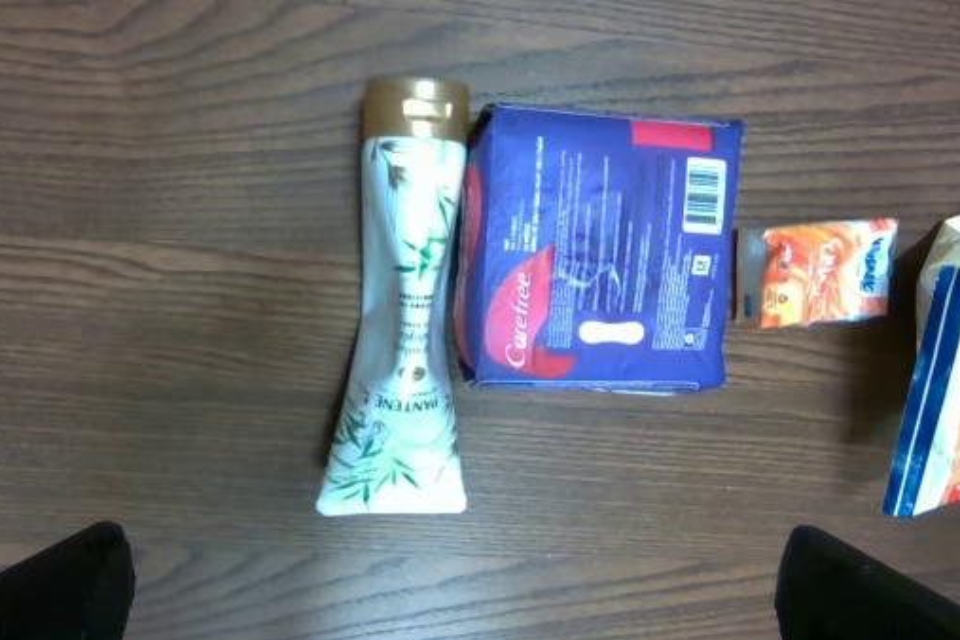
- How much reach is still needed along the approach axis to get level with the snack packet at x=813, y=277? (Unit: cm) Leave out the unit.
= 21.9
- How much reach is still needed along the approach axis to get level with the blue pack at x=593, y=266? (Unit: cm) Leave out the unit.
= 18.5
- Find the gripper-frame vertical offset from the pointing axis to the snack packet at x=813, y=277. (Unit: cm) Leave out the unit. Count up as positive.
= -3.3
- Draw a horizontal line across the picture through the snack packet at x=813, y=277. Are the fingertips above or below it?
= Below.
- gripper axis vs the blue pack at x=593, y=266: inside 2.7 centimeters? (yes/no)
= No.
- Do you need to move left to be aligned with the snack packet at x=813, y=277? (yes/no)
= No.
